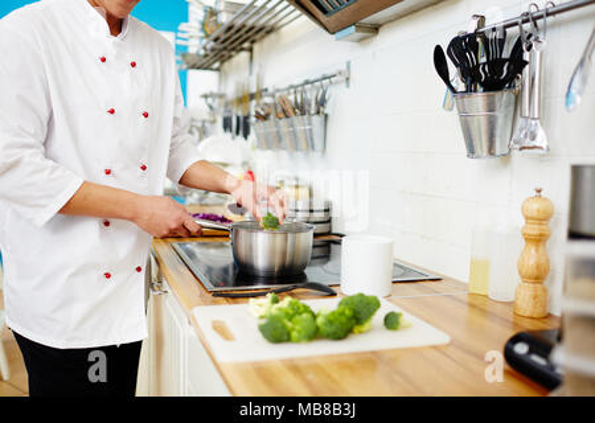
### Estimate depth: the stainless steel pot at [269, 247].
5.4 feet

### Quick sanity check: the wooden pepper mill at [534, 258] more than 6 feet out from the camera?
No

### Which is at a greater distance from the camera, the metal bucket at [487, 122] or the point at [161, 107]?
The point at [161, 107]

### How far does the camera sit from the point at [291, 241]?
5.4 feet

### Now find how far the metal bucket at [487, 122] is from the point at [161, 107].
2.4 feet

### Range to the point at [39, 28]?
5.1 feet

